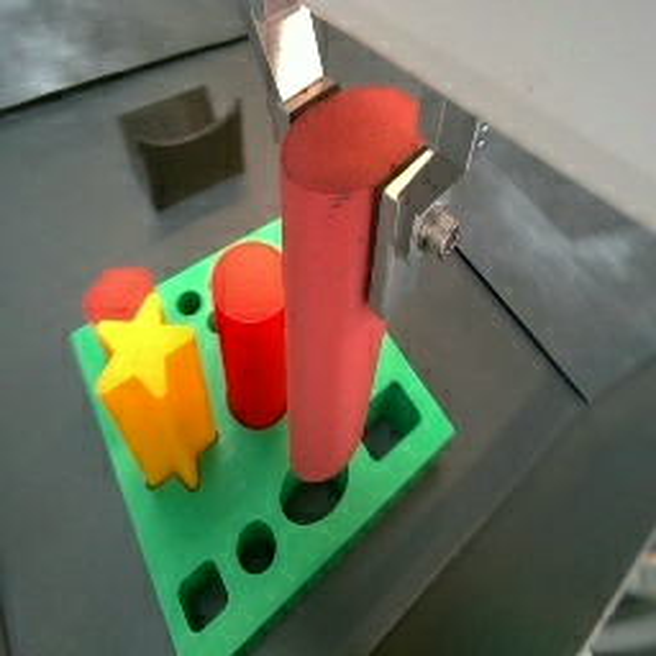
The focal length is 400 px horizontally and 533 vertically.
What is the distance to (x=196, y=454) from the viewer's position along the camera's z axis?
0.947ft

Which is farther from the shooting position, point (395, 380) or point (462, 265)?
point (462, 265)

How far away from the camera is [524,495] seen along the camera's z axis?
13.02 inches

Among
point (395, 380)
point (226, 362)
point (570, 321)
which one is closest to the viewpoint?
point (226, 362)

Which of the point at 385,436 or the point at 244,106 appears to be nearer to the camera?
the point at 385,436

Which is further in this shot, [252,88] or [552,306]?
[252,88]

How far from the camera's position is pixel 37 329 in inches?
15.30

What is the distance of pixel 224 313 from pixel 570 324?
1.195 ft

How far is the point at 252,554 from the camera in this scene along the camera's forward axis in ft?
1.010

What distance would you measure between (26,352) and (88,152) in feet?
0.757

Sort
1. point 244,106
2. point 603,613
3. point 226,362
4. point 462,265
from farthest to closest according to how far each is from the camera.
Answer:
point 244,106 → point 462,265 → point 226,362 → point 603,613

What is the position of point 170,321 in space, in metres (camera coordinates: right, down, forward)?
(-0.130, -0.006, 0.346)

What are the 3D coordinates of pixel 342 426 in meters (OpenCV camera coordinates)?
(0.011, 0.035, 0.197)

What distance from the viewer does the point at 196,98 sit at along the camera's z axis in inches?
20.85

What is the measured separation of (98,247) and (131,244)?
35mm

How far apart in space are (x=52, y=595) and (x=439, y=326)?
15.12 inches

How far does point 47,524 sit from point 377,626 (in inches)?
10.40

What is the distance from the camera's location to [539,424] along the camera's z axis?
0.389 metres

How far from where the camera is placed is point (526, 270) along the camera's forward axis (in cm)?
44.0

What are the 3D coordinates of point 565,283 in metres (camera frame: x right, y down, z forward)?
(0.258, -0.038, 0.420)

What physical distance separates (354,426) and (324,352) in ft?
0.177

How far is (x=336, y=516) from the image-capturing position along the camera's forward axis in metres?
0.286

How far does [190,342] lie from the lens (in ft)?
0.737
